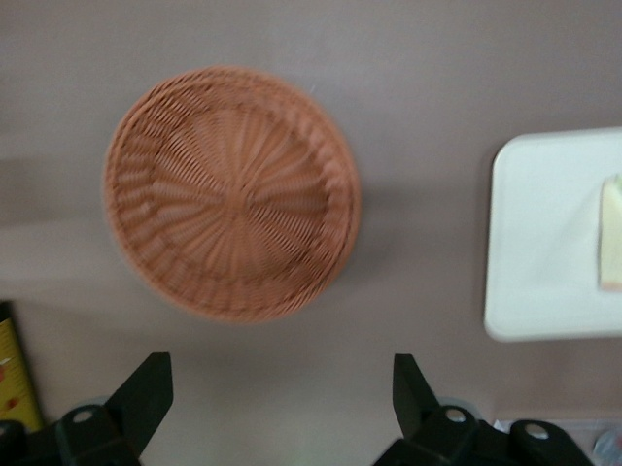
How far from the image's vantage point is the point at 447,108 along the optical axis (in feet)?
1.436

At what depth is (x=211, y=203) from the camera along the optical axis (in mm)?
470

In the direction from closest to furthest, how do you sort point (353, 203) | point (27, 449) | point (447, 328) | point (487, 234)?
point (27, 449) → point (353, 203) → point (487, 234) → point (447, 328)

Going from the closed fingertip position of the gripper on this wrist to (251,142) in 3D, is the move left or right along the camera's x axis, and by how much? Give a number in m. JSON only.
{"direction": "left", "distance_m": 0.062}

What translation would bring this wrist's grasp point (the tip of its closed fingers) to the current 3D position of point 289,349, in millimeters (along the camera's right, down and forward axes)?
(-23, 106, 375)

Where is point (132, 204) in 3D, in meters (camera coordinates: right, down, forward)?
(-0.217, -0.041, 0.450)

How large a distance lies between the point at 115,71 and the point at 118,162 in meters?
0.116

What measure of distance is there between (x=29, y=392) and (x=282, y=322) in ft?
1.311

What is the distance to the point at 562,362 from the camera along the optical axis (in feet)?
1.730

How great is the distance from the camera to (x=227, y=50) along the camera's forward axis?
1.409 feet

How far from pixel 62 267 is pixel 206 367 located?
244 mm

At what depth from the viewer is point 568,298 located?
499 millimetres

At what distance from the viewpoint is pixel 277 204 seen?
0.465 m

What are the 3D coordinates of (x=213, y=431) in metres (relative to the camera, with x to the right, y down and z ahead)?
(-0.158, 0.304, 0.588)

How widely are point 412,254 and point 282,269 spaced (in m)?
0.170

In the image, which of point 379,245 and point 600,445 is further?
point 600,445

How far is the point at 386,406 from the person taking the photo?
56.1cm

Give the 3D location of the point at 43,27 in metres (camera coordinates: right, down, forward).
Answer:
(-0.310, -0.242, 0.432)

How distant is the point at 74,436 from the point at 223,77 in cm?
36.1

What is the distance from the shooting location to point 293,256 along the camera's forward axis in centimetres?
48.1

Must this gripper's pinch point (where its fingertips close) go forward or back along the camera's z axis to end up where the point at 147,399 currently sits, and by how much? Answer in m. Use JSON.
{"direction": "back", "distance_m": 0.037}

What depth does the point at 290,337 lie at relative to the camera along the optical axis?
1.751 ft

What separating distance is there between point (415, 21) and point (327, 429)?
566 millimetres

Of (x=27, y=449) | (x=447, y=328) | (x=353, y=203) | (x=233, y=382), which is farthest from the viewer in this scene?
(x=233, y=382)

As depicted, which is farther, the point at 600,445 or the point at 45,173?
the point at 600,445

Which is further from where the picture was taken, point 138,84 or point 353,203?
point 138,84

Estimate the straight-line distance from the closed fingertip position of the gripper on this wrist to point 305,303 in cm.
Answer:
29.0
